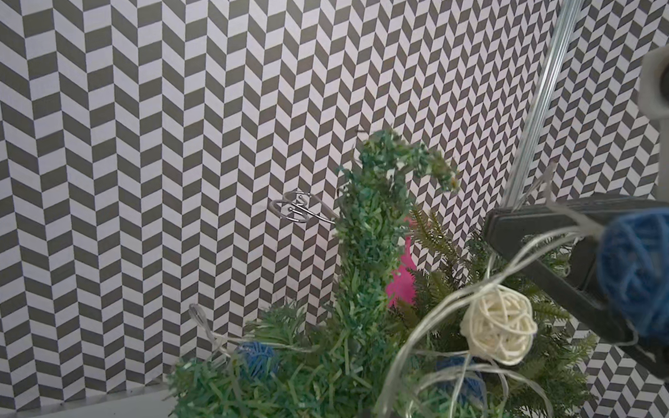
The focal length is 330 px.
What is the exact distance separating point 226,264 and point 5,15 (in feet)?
1.24

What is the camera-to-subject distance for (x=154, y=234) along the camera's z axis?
1.617ft

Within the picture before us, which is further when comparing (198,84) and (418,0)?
(418,0)

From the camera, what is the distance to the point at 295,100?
527mm

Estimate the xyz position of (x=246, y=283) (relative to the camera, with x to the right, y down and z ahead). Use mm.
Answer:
(-156, 126, 586)

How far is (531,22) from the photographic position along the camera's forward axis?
699 millimetres

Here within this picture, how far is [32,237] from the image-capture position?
1.405ft

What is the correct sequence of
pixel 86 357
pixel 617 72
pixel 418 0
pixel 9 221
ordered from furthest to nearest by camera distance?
1. pixel 617 72
2. pixel 418 0
3. pixel 86 357
4. pixel 9 221

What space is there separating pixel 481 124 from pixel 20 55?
0.76 m

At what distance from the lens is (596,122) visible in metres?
0.68

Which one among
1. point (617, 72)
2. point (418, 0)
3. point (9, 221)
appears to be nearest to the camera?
point (9, 221)

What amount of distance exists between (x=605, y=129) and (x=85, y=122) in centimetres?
91.3

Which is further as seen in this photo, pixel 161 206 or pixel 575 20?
pixel 575 20

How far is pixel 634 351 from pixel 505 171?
753mm

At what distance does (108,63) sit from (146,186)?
14.8cm

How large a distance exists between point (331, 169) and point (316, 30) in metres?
0.21

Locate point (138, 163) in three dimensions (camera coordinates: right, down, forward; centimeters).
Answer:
(-26.6, -5.7, 45.8)

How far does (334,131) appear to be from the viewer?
0.57 meters

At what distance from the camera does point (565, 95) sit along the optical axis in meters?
0.74

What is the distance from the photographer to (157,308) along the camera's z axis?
0.53 metres

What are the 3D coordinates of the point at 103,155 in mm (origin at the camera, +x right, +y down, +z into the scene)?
(-298, -64, 439)

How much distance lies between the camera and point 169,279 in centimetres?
52.2

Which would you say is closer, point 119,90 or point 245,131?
point 119,90
